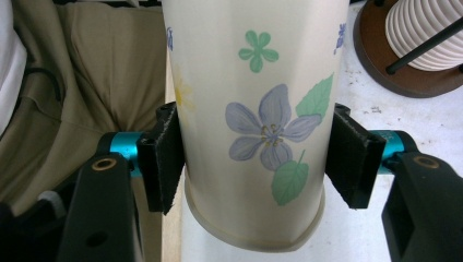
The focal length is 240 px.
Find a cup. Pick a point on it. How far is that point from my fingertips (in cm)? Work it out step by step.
Where the fingertips would meet: pixel (249, 144), depth ≈ 11.2 cm
Cup: pixel (254, 48), depth ≈ 6.0 cm
Forward = object depth - fingertip depth = 6.0 - 11.2 = -5.2 cm
Right of the fingertips ≈ -0.3 cm
Down from the fingertips ≈ -2.7 cm
Total distance = √(forward² + right² + down²) = √((-5.2)² + (-0.3)² + (-2.7)²) = 5.9 cm
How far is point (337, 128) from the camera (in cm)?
8.5
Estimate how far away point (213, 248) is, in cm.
17.4
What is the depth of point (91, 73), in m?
0.30
